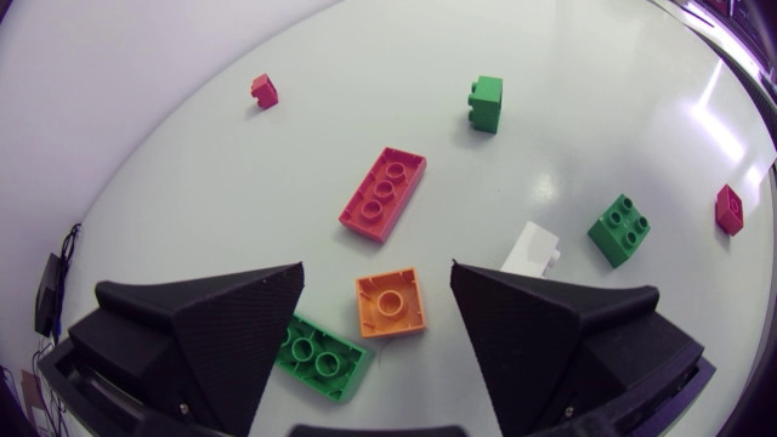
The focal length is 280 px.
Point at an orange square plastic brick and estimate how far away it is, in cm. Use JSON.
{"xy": [392, 316], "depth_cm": 12.4}
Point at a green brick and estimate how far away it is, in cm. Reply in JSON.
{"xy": [608, 236], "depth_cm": 11.5}
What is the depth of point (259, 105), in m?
0.292
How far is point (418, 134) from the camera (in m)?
0.211
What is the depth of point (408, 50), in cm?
28.8
